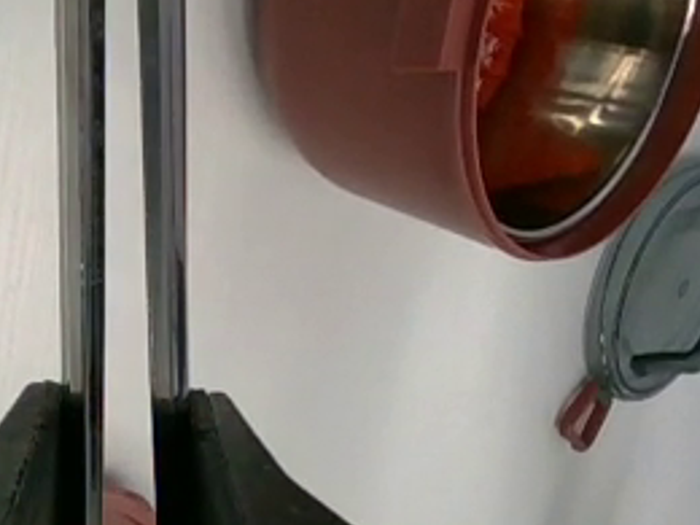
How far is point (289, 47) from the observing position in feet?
1.10

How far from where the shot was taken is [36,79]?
0.970 ft

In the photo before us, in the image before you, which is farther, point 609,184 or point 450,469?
point 450,469

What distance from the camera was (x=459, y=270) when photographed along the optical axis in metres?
0.50

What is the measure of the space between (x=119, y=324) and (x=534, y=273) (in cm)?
26.5

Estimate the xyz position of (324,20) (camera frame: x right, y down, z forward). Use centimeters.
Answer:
(-0.8, -7.2, 31.8)

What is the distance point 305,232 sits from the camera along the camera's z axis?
16.08 inches

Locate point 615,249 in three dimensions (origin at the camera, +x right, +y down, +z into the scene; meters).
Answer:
(0.139, -0.007, 0.601)

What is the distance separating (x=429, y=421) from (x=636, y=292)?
0.524 ft

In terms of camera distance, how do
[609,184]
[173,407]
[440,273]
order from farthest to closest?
1. [440,273]
2. [609,184]
3. [173,407]

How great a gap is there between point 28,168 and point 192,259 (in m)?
0.08

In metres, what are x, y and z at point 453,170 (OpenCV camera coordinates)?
(0.028, -0.026, 0.305)

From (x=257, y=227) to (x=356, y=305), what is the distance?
0.08 metres

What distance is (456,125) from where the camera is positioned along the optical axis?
0.29m

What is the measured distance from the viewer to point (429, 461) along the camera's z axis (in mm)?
534

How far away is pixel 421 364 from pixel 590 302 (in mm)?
142

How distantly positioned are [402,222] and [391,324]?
0.158 ft

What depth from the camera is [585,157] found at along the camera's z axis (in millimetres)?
396

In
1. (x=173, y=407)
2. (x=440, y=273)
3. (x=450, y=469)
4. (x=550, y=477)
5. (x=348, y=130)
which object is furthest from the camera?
(x=550, y=477)

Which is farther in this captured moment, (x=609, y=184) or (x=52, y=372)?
(x=609, y=184)

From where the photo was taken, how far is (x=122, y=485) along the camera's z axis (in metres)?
0.37

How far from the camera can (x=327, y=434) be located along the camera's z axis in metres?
0.46

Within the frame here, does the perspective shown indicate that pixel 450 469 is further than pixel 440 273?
Yes
